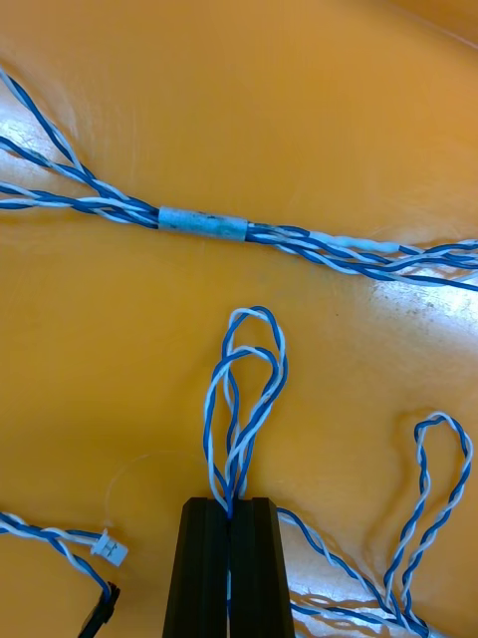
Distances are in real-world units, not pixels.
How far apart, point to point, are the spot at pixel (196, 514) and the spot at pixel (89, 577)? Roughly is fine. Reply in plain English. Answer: The actual distance between the spot at pixel (196, 514) and the spot at pixel (89, 577) is close to 4 cm.
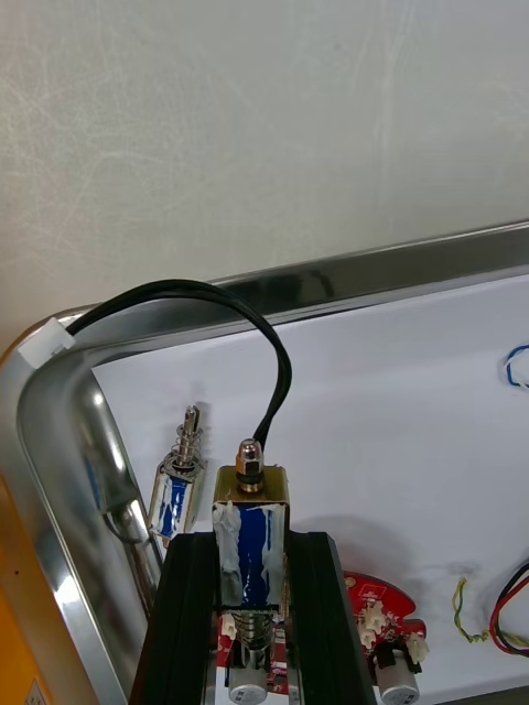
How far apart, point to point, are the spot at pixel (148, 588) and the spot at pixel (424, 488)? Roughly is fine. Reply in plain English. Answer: The actual distance between the spot at pixel (148, 588) and the spot at pixel (424, 488) is close to 12 cm.
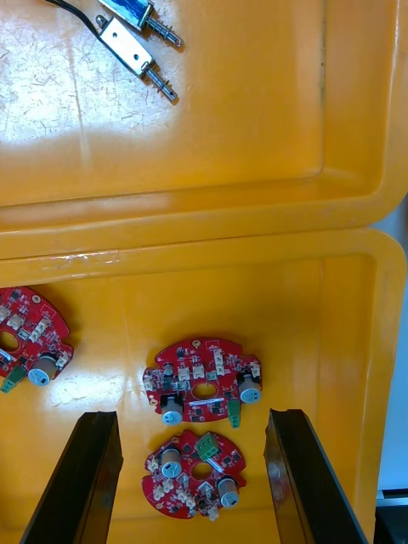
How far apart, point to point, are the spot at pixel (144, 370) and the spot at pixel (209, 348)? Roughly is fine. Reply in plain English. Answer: The actual distance between the spot at pixel (144, 370) and the spot at pixel (209, 348) is close to 5 cm.
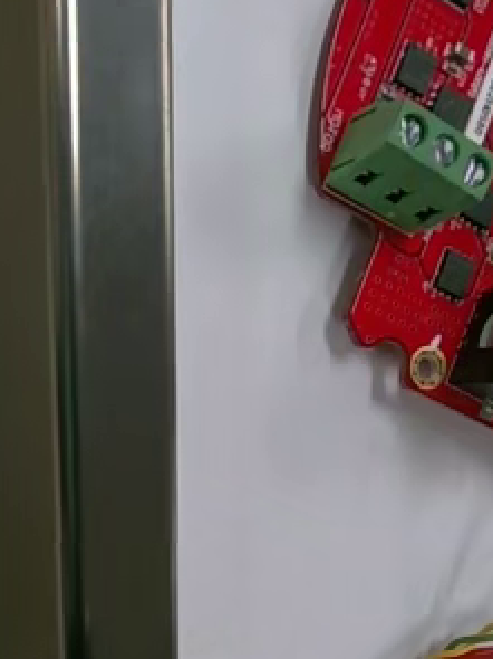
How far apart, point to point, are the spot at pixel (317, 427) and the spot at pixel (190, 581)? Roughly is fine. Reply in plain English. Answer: The actual distance between the spot at pixel (317, 427) and the spot at pixel (190, 581) is close to 3 cm.
